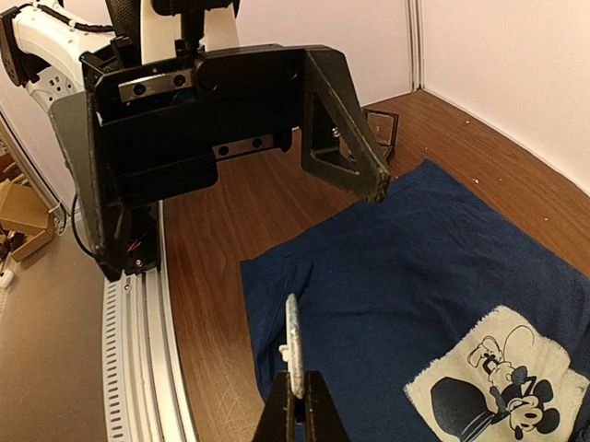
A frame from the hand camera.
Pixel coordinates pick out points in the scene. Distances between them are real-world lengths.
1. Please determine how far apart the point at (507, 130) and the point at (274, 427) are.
725 mm
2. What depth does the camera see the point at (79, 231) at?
590 mm
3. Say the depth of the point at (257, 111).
154 mm
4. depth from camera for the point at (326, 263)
416 mm
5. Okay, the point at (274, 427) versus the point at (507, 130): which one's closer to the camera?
The point at (274, 427)
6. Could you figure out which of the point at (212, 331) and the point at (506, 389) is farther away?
The point at (212, 331)
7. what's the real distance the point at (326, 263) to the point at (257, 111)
292 mm
